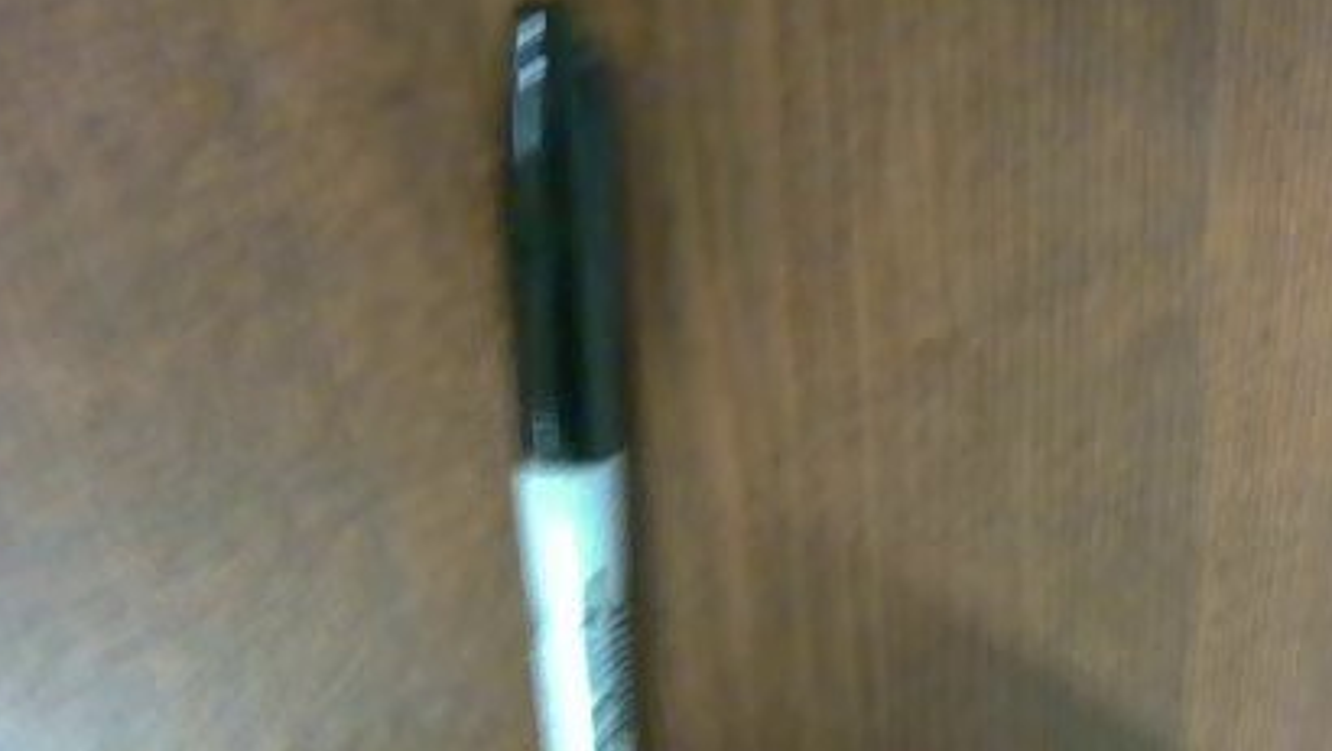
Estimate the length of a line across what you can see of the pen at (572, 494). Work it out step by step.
Actual size ≈ 1.4 cm
Opposite edges: (514, 497), (625, 493)
Apparent size = √((625 - 514)² + (497 - 493)²) = 111 px
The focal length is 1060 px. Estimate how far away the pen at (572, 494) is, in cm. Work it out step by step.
Depth = focal length · actual size / apparent size = 1060 · 1.4 / 111 = 13.4 cm
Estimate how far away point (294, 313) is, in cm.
12.4
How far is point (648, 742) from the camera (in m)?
0.164
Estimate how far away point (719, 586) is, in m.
0.159
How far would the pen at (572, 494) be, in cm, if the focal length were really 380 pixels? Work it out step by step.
Depth = focal length · actual size / apparent size = 380 · 1.4 / 111 = 4.8 cm
